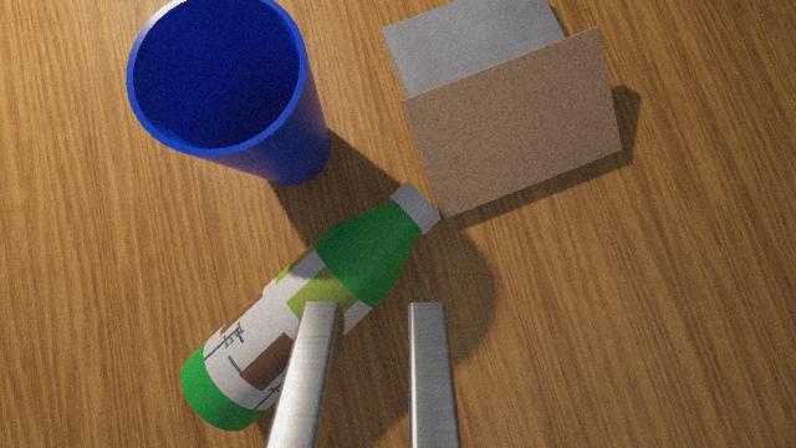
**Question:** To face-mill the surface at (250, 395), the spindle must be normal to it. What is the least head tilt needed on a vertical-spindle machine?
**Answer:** 35 degrees.

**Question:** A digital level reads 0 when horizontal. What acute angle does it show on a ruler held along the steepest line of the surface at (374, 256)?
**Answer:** 28 degrees.

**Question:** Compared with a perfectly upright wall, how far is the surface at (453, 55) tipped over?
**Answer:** 90 degrees.

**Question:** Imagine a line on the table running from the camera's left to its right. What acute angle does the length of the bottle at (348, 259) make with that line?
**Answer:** 43 degrees.

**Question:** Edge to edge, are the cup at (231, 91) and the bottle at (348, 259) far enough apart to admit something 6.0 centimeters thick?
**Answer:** Nope.

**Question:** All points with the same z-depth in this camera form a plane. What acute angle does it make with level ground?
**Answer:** 7 degrees.

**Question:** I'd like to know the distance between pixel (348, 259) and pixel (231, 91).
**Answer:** 11.9 centimeters.

